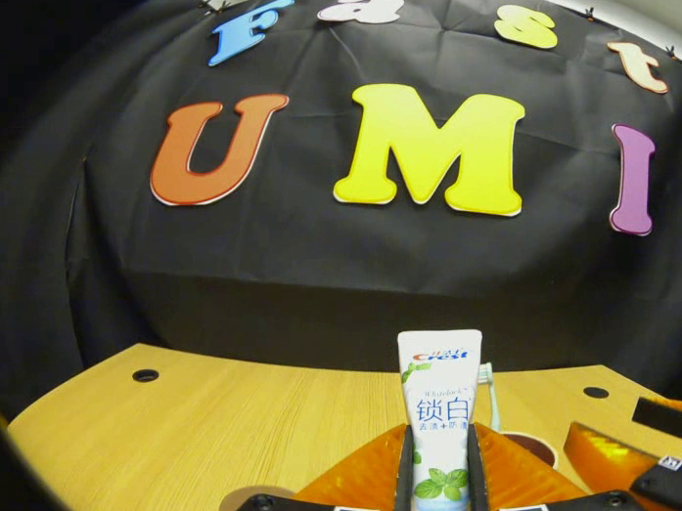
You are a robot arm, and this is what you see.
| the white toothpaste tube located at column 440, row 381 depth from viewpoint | 5.0 in |
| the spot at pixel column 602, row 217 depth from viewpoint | 18.9 in |
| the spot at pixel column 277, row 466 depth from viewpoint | 10.2 in |
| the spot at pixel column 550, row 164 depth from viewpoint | 19.8 in |
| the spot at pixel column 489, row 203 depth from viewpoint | 20.2 in |
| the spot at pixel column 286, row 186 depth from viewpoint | 22.0 in |
